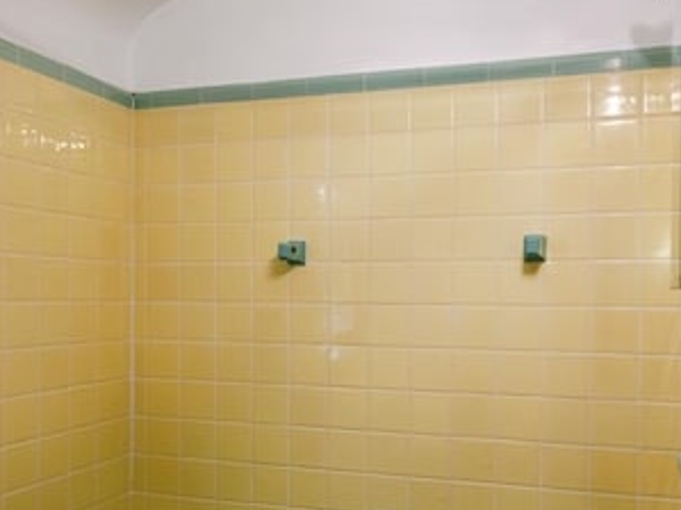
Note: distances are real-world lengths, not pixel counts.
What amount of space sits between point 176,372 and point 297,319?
420 millimetres

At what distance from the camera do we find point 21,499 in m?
1.60

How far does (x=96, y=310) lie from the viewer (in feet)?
6.14

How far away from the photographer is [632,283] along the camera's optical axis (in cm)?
157

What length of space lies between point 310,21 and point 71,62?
652 millimetres

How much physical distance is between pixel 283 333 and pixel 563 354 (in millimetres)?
753

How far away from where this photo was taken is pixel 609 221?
160 cm

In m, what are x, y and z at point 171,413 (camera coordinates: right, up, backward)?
(-0.50, -0.48, -1.94)

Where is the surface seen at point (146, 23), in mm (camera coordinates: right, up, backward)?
(-573, 681, -2036)

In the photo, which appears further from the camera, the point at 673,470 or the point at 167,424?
the point at 167,424

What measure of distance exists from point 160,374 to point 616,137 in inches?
55.7

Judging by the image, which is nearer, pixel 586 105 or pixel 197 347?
pixel 586 105

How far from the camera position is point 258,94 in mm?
1906

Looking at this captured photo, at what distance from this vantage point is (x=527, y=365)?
5.37 feet

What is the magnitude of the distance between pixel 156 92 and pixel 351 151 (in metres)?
0.65

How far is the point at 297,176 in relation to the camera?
1855 mm

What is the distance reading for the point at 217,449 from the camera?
6.19 ft

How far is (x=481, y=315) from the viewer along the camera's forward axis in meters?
1.68

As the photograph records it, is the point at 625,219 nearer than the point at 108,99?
Yes

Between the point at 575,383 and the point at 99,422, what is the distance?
131 centimetres

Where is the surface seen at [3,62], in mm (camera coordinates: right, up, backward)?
(-788, 445, -1607)
